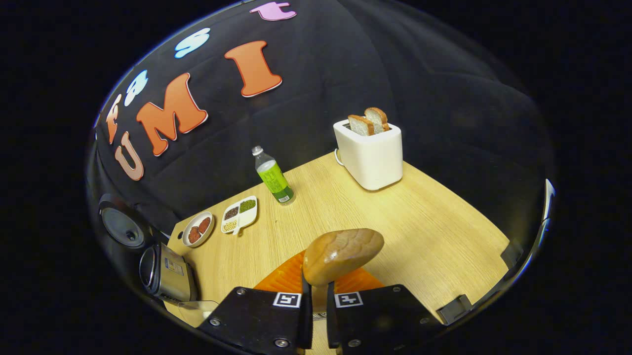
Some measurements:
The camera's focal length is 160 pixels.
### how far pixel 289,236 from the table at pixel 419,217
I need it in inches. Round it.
Just about 12 inches.

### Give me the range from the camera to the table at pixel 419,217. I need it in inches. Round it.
About 11 inches.

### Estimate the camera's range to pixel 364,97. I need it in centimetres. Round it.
Depth: 59 centimetres.

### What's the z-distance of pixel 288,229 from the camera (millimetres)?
379 millimetres from the camera.

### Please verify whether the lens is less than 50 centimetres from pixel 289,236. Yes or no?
yes

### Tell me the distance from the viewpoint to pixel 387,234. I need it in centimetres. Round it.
27 centimetres, roughly.

